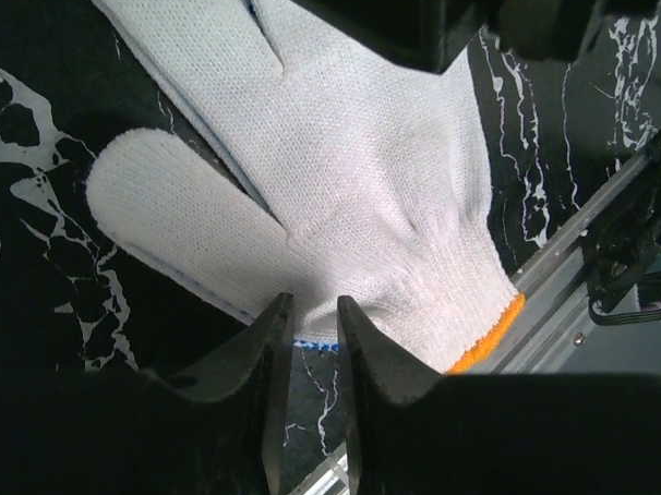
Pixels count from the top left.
**Question:** Which is at a greater distance from the camera, point (x=327, y=398) or point (x=191, y=179)?
[1] point (x=327, y=398)
[2] point (x=191, y=179)
**Answer:** [1] point (x=327, y=398)

**Question:** Does point (x=636, y=134) fall at a range of less than 25 inches from the camera?
[1] Yes
[2] No
**Answer:** [1] Yes

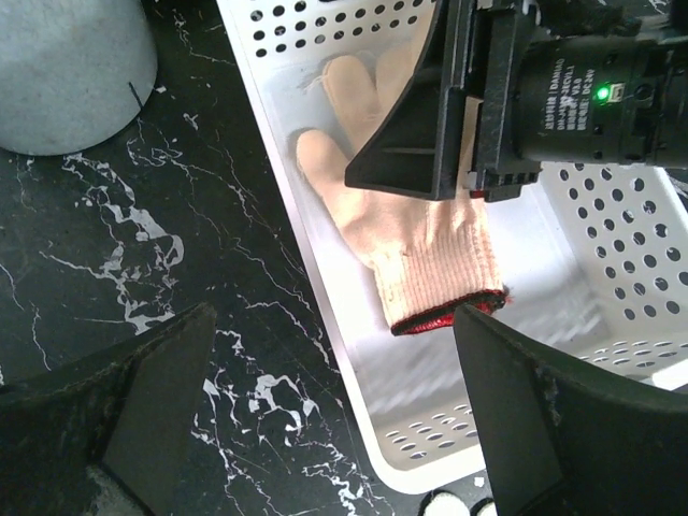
**Question:** Does point (x=398, y=280) fall at a range of less than 6 inches from the camera?
[1] No
[2] Yes
**Answer:** [1] No

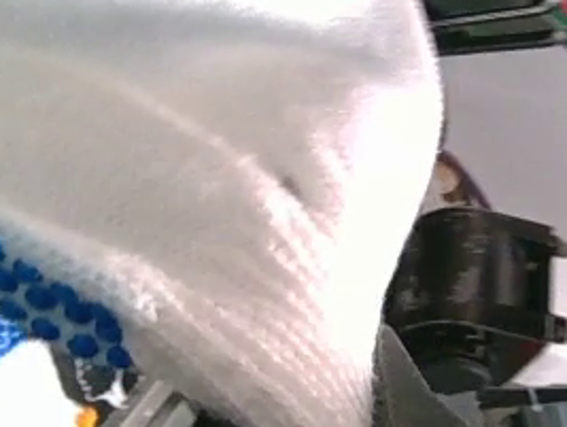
**Question:** Does point (x=105, y=243) fall at a range of less than 10 inches from the camera?
[1] No
[2] Yes
**Answer:** [2] Yes

